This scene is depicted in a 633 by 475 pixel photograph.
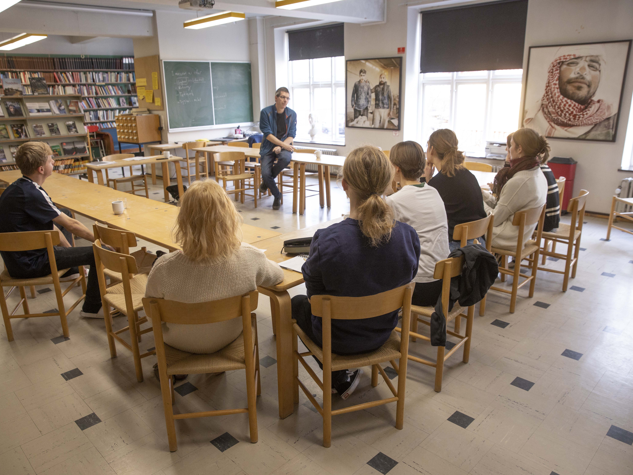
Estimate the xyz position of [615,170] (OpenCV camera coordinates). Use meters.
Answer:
(3.55, -0.80, 5.54)

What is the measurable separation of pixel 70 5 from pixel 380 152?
741cm

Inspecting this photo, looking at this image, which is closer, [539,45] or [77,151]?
[539,45]

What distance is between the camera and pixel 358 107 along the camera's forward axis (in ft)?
25.9

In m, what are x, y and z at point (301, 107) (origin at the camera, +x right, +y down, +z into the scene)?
(-0.30, -2.69, 9.40)

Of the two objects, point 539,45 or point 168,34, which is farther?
point 168,34

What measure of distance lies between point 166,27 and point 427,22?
4.39m

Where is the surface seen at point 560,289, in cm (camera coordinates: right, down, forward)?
(194, 41, 370)

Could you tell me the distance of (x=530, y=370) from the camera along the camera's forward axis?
8.57 ft

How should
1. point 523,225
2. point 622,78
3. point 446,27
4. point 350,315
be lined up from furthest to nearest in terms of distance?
point 446,27
point 622,78
point 523,225
point 350,315

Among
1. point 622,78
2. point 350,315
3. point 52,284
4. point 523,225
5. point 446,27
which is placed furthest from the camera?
point 446,27

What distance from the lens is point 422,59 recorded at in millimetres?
7210

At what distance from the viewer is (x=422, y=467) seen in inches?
75.5

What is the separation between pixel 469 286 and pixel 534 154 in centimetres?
144

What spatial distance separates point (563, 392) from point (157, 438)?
204 cm

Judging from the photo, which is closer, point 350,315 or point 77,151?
point 350,315

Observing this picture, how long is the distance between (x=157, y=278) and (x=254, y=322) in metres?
0.57

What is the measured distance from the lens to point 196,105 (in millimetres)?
8506

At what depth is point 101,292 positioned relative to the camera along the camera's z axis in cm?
260

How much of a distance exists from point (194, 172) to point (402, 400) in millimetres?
7378

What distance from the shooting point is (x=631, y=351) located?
9.18ft

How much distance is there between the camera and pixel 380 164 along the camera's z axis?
1863 mm

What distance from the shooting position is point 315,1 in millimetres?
4908
